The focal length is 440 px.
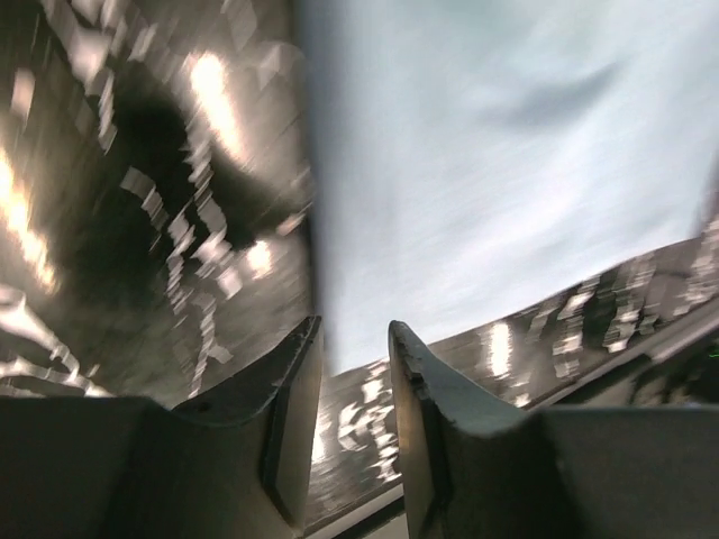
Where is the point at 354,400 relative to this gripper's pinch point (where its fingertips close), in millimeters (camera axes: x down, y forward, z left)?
(50, 89, 2)

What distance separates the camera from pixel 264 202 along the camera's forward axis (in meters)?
0.168

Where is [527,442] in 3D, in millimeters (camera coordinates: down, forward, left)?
(14, 36, -14)

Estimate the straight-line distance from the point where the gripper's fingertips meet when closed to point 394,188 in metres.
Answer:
0.071

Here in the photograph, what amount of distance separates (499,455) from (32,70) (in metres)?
0.151

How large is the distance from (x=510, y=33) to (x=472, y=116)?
0.036 meters

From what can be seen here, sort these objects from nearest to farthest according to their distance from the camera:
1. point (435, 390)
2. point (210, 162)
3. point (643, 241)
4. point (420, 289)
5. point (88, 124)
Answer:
point (435, 390) < point (88, 124) < point (210, 162) < point (420, 289) < point (643, 241)

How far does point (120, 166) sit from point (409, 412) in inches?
4.70

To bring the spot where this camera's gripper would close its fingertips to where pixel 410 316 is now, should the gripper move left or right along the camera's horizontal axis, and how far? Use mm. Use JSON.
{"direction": "right", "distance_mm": 28}

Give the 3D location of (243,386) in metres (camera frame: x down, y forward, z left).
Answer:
(0.022, 0.086, 0.023)

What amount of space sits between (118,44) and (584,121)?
0.213m

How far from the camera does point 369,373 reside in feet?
0.770

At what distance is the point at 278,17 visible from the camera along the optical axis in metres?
0.143

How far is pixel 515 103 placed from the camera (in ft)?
0.652

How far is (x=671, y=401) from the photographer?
1.480ft

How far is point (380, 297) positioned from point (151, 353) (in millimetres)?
104

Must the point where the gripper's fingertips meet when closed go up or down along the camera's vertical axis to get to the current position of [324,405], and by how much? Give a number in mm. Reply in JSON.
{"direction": "down", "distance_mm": 50}

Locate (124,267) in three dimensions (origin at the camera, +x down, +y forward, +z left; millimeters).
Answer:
(-2, 154, 84)

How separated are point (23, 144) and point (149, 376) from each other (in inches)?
3.72

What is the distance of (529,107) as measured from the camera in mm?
204

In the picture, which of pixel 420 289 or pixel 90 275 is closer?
pixel 90 275

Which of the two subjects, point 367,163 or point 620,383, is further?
point 620,383

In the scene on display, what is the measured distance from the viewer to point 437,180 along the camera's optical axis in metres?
0.197

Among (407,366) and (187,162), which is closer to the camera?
(407,366)

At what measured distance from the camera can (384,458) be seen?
274 millimetres

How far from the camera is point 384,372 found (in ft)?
0.788

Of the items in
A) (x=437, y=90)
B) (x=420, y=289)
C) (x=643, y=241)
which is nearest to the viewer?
(x=437, y=90)
